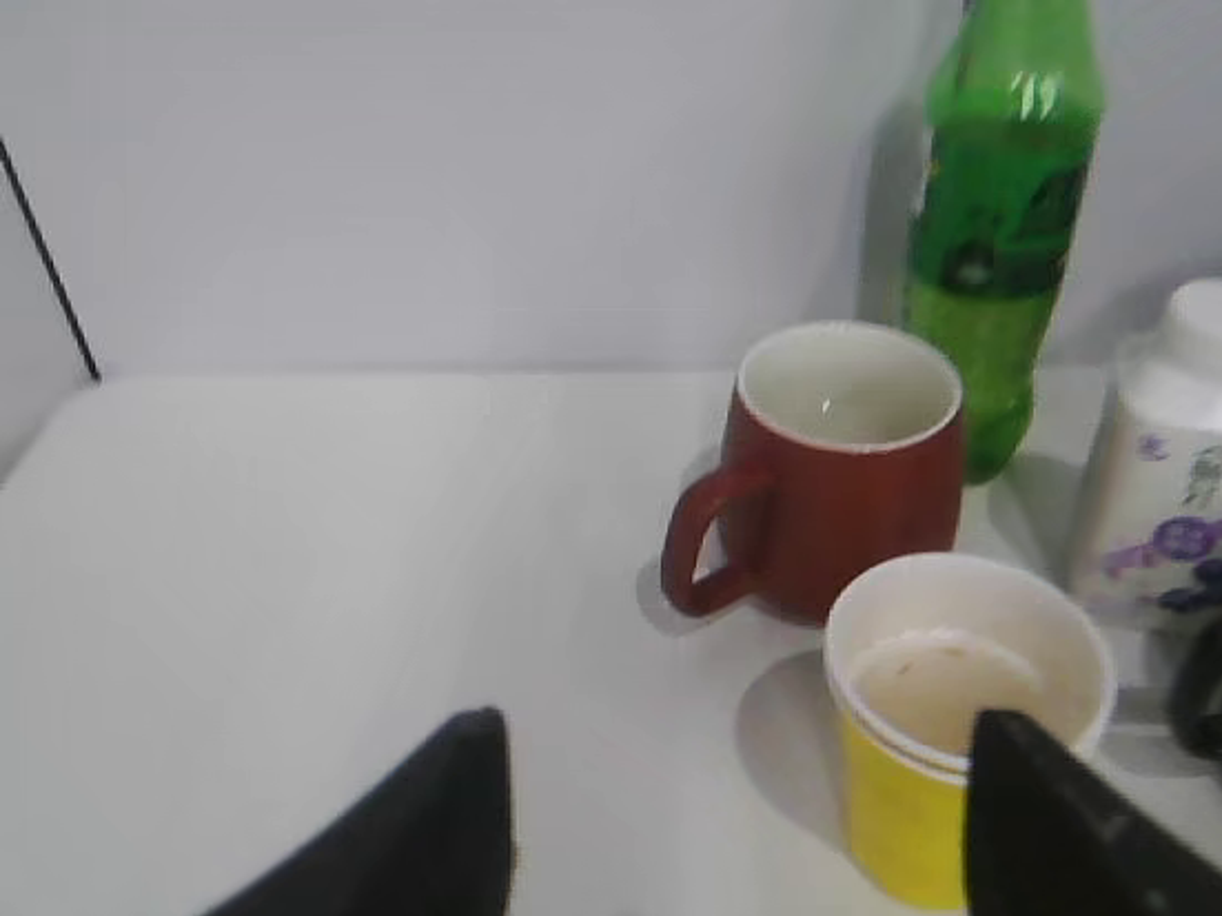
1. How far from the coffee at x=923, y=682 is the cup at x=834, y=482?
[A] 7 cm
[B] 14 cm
[A] 7 cm
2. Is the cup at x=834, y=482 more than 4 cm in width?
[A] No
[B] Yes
[B] Yes
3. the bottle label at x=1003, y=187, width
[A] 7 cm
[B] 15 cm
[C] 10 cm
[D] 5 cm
[D] 5 cm
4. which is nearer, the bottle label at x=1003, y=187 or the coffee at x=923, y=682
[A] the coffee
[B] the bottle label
[A] the coffee
